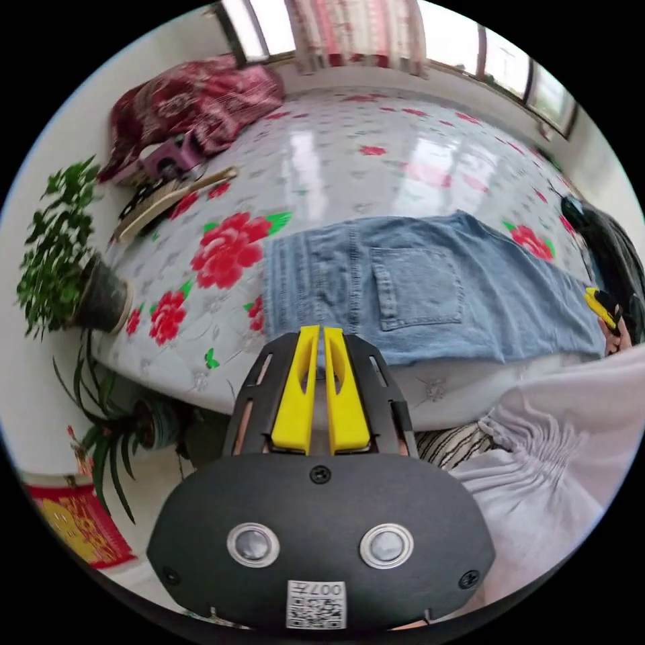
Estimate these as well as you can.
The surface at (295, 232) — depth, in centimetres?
roughly 29.8 cm

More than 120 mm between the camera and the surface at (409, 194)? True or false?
true

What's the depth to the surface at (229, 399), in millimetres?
roughly 238 mm

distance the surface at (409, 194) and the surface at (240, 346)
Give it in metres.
roughly 0.414 m

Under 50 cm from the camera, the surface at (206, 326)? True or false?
true

